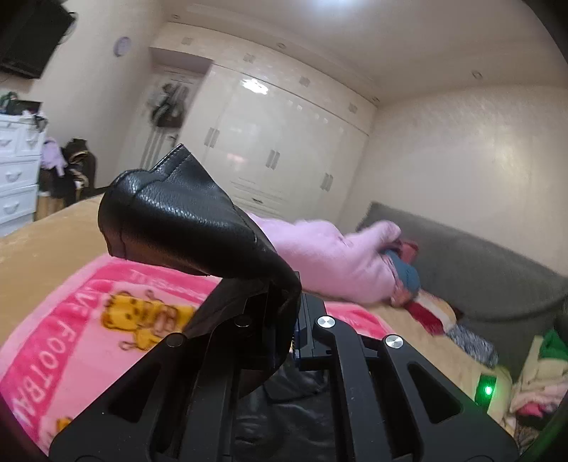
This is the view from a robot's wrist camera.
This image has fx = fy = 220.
**How far is pixel 371,140 from me, looking through this camera? (Unit: m) Roughly is fine.**
around 2.8 meters

**Which is nearer to us in this shot, pixel 315,245 or pixel 173,275?**
pixel 173,275

**In this image, is pixel 339,183 over 1.8 meters away from the camera?**
yes

**Depth of pixel 226,112 from the viewer? (Unit: m) Roughly is fine.**
around 2.3 meters

**what's the real distance pixel 173,275 to pixel 371,140
(Unit: m) Roughly is fine.**
around 3.1 meters

**Where along the depth axis is pixel 170,320, counting from the camera? (Unit: m) Roughly is fine.**
around 0.4 meters

**Give the depth of pixel 386,154 relative to the camera. (Unit: m) Roughly is fine.**
around 2.5 meters

**Measure pixel 339,183 to pixel 315,245, straight line. (Unit: m) Roughly is fine.**
around 2.2 meters

